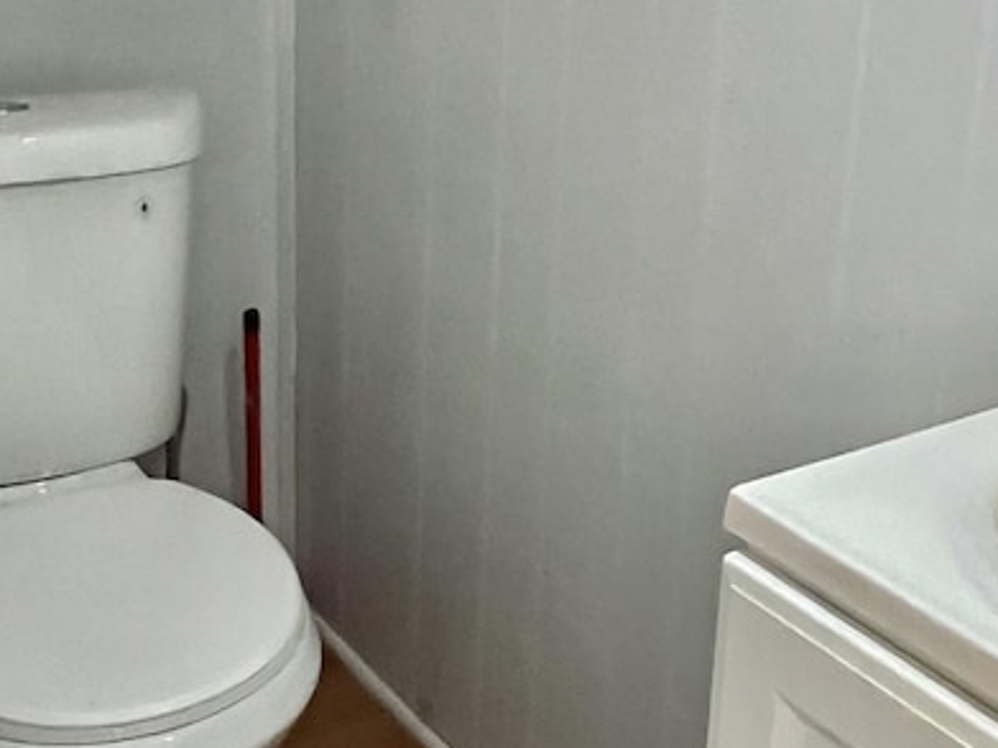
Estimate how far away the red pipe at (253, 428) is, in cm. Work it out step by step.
Edges: (251, 308), (253, 519)
Real size: about 28.6 cm
Size in pixels = sqrt((253 - 251)^2 + (519 - 308)^2) = 211 px
Focal length: about 1670 px
Distance from the camera = focal length * real size / size in pixels = 1670 * 28.6 / 211 = 226.4 cm
